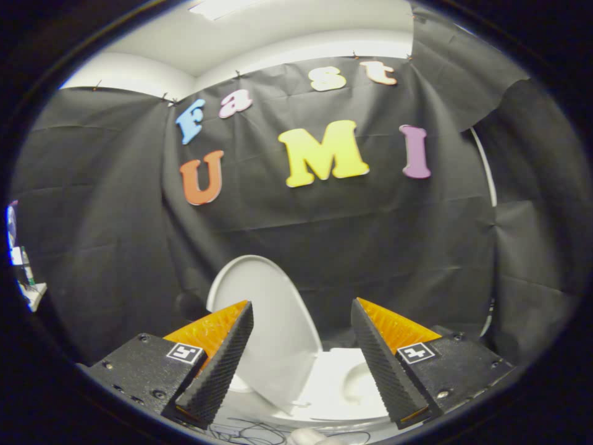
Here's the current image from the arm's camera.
Tell me how far it is between the spot at pixel (x=364, y=106) and the spot at pixel (x=299, y=131). Measure in metres. Reply in plain English.
=> The distance is about 0.379 meters.
Which is nearest the camera out of the spot at pixel (x=364, y=106) and the spot at pixel (x=210, y=203)? Reply in plain English.
=> It's the spot at pixel (x=364, y=106).
what is distance of the spot at pixel (x=354, y=147) to the camera
Measure in metres. Reply in plain English.
=> Roughly 0.867 meters.
Quick sanity check: the spot at pixel (x=203, y=251) more than 1.7 meters out from the camera? Write 1 for yes and 0 for no.
=> 0
camera to the spot at pixel (x=353, y=284) distance pls
Measure in metres. Reply in plain English.
=> Maybe 0.950 meters.
Checking: how far is the spot at pixel (x=210, y=203) from the spot at pixel (x=354, y=147) (metres)? Reply in plain English.
=> About 0.883 meters apart.
At what distance from the camera does the spot at pixel (x=299, y=131) appear (metres)? Reply in plain English.
=> Roughly 0.930 meters from the viewpoint.
